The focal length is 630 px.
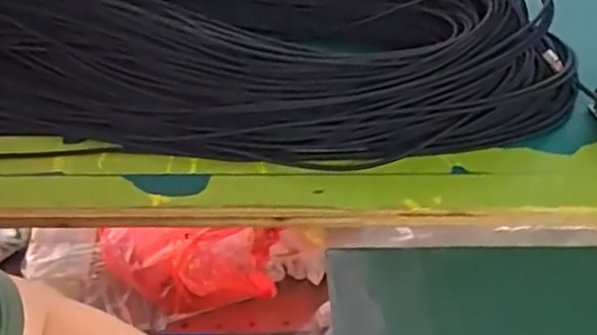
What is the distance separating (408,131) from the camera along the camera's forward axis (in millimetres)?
507

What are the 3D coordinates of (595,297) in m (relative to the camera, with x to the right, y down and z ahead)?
(0.206, 0.089, 0.462)

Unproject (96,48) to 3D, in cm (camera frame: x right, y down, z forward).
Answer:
(-18.7, -11.1, 56.2)

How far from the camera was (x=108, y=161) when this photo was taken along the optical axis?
0.51 meters

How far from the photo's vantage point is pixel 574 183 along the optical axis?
0.53 metres

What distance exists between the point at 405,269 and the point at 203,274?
0.31 metres

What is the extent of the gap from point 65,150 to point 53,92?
0.07 meters

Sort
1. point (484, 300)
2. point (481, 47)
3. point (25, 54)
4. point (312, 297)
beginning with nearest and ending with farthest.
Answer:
point (484, 300), point (481, 47), point (25, 54), point (312, 297)

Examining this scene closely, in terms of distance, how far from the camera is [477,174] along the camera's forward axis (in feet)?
1.74

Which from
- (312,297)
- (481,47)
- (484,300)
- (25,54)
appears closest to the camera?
(484,300)

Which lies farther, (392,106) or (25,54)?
(25,54)

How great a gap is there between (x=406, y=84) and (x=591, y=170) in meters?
0.17

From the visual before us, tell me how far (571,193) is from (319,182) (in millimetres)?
200

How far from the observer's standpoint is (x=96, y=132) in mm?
526

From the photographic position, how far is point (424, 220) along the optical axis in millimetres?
500

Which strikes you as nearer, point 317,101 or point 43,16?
point 317,101

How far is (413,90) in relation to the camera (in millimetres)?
505

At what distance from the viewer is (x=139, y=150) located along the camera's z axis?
51.9cm

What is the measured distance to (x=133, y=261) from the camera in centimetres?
75.4

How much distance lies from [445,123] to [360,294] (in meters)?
0.15

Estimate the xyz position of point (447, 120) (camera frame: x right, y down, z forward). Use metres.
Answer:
(0.117, -0.038, 0.506)

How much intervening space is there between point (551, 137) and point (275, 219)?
0.26m

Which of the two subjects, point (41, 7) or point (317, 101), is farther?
point (41, 7)
